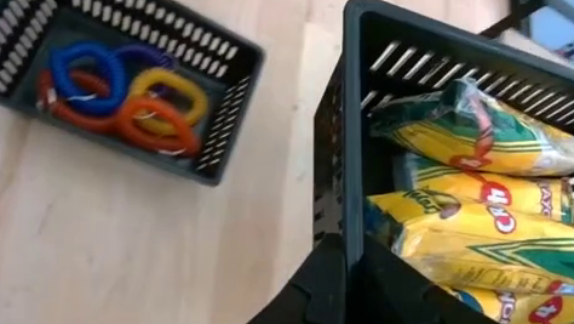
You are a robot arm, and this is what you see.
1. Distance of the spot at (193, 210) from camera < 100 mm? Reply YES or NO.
NO
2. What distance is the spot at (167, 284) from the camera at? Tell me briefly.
Estimated at 279 mm.
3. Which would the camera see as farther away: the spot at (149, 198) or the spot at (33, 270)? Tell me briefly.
The spot at (149, 198).
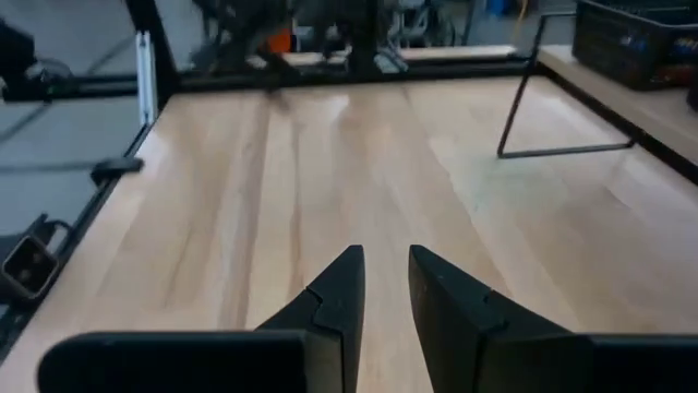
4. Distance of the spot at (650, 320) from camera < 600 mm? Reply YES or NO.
YES
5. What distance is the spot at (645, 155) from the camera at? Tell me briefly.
Estimated at 485 mm.
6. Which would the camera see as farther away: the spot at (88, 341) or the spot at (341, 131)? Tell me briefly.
The spot at (341, 131).
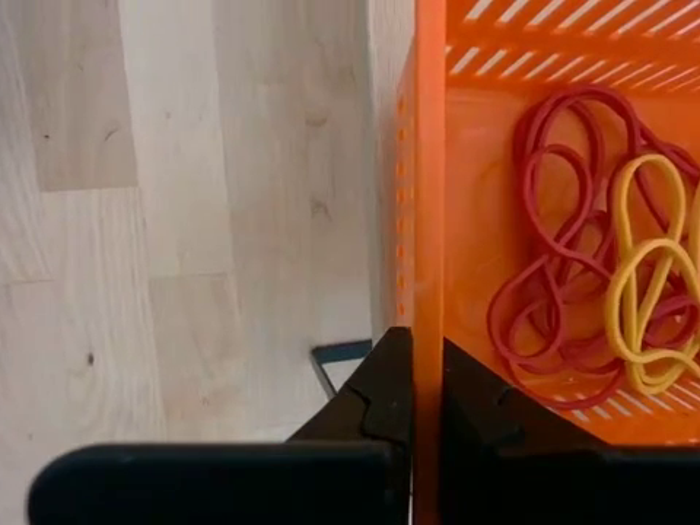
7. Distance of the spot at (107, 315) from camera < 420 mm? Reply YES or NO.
YES
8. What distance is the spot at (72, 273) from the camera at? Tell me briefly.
Estimated at 256 mm.
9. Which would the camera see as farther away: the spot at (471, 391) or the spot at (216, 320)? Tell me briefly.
The spot at (216, 320).
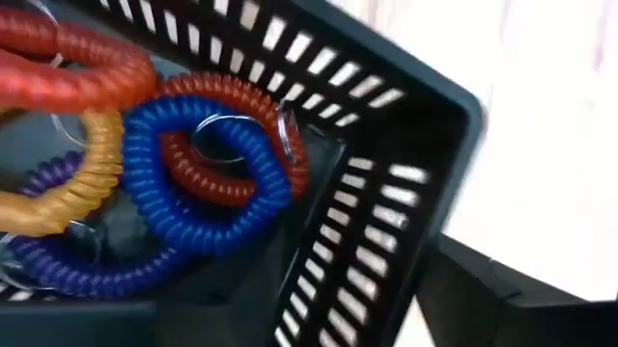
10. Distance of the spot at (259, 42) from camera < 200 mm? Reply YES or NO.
YES
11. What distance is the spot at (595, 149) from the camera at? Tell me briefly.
Estimated at 168 mm.
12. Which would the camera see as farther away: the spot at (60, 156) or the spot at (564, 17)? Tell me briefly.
The spot at (564, 17).
